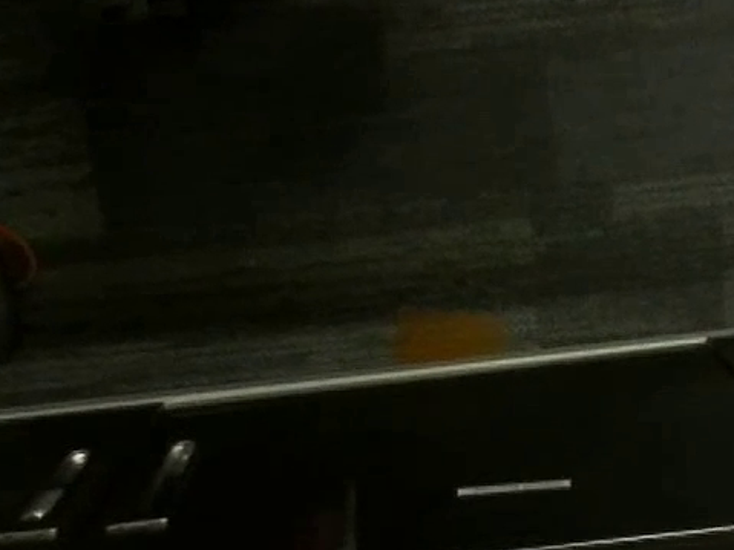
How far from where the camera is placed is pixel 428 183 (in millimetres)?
1343

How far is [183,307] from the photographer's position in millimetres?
1396

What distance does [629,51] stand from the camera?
1.293 meters

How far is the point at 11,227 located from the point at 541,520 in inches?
32.68

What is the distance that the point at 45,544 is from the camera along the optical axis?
2.927ft

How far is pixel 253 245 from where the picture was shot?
1374mm

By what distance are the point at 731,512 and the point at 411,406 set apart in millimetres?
386

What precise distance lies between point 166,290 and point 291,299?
0.153 meters

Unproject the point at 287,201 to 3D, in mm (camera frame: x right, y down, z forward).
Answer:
(-93, -86, 1360)

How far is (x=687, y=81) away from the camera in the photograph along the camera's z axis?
1298mm

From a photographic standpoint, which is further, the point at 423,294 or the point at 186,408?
the point at 423,294

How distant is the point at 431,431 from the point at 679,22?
0.583 m

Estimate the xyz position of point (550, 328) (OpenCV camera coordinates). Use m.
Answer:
(0.228, 0.067, 1.373)

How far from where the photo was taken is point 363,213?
1.356 metres

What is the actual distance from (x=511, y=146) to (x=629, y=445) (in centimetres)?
49.9

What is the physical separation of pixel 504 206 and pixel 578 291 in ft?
0.458

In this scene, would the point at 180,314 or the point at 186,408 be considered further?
the point at 180,314

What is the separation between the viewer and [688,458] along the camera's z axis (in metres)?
0.883

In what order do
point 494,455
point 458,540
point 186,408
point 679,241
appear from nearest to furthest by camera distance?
point 458,540 → point 494,455 → point 186,408 → point 679,241

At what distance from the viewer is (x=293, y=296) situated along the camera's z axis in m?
1.385

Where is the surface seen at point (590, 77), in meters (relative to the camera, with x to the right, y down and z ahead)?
(0.259, -0.227, 1.302)

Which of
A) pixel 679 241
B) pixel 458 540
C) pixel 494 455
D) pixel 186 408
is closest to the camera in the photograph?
pixel 458 540

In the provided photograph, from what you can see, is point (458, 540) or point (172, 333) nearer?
point (458, 540)
